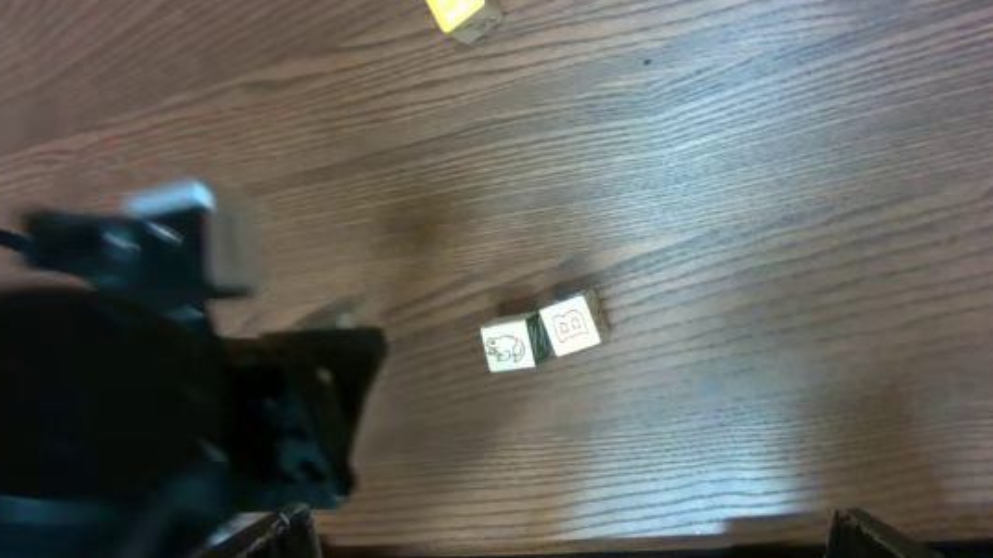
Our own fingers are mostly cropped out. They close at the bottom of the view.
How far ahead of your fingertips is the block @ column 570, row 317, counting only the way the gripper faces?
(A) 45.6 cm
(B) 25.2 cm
B
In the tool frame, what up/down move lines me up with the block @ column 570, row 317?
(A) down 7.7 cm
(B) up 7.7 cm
A
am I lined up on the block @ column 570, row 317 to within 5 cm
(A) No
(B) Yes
A
